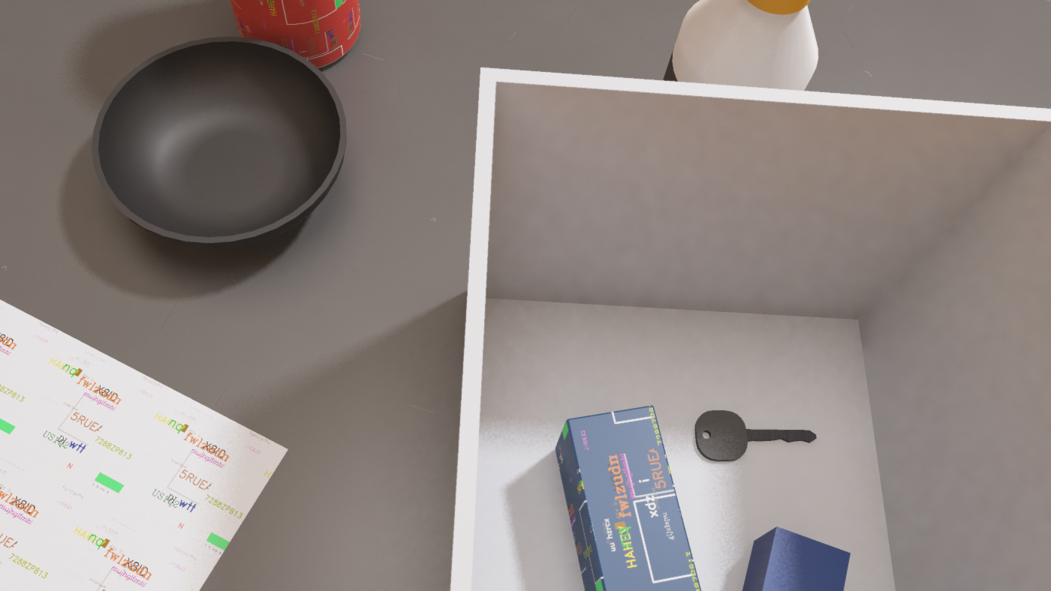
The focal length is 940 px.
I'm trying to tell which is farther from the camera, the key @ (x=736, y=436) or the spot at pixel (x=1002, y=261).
The key @ (x=736, y=436).
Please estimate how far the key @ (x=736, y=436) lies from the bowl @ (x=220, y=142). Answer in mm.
295 millimeters.
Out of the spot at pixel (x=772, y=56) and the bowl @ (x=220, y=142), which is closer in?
The spot at pixel (x=772, y=56).
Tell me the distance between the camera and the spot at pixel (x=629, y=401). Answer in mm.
441 millimeters.
